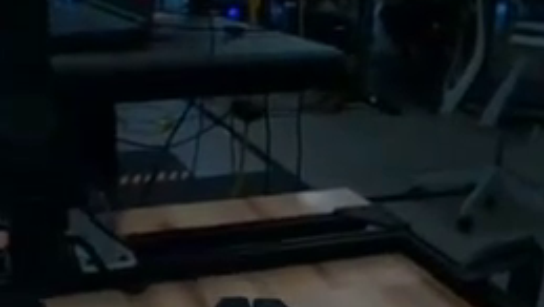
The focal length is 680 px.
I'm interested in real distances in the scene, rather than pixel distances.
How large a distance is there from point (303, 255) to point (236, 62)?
0.380m

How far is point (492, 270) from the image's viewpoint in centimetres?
64.8

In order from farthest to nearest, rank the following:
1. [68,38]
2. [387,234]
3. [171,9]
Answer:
1. [171,9]
2. [68,38]
3. [387,234]

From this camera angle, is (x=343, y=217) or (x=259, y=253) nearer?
(x=259, y=253)

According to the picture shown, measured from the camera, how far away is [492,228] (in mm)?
2999

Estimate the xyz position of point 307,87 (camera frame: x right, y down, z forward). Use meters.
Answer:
(0.049, -0.096, 1.045)

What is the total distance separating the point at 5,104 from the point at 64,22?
50.9cm

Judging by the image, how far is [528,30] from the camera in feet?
9.486

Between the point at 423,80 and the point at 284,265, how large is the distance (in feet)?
13.448

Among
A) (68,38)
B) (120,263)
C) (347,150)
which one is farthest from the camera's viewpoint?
(347,150)

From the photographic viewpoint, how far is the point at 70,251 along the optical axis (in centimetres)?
60.3

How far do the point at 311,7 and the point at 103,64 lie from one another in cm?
452.9

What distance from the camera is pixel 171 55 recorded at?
0.955 metres

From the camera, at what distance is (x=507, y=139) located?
3113 millimetres

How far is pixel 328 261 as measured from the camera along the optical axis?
690 mm

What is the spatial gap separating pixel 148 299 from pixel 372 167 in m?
3.081

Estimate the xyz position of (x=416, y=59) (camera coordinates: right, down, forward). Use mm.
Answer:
(918, -595, 4655)

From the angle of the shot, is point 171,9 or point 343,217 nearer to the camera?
point 343,217

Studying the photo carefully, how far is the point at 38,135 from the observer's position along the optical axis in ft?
1.740

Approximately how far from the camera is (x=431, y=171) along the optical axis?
11.750 ft

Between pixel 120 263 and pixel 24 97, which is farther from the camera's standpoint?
pixel 120 263

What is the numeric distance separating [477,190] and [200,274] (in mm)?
2697

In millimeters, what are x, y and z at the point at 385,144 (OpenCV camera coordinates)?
(625, -44, 4001)
